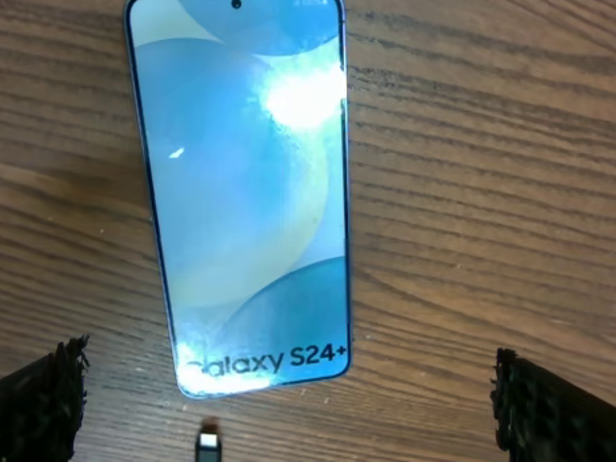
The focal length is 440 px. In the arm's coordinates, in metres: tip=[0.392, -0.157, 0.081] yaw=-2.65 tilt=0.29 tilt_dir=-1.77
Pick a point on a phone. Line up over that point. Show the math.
Phone: pixel (246, 183)
Where the gripper would land: (253, 262)
Error right in the image ≈ -0.003 m
Error up in the image ≈ 0.031 m
Image right, in the arm's axes = (cos(yaw), sin(yaw)) = (cos(-2.65), sin(-2.65)) = (-0.882, -0.472)
Image up, in the arm's axes = (-sin(yaw), cos(yaw)) = (0.472, -0.882)
Move = error right * image right + error up * image up = -0.003 * (-0.882, -0.472) + 0.031 * (0.472, -0.882) = (0.017, -0.026) m
Goal = tip + move = (0.392, -0.157) + (0.017, -0.026) = (0.409, -0.183) m
Distance to move = sqrt(0.017^2 + (-0.026)^2) = 0.031 m
Already lined up (within 0.02 m)? 0.031 >= 0.02, so no
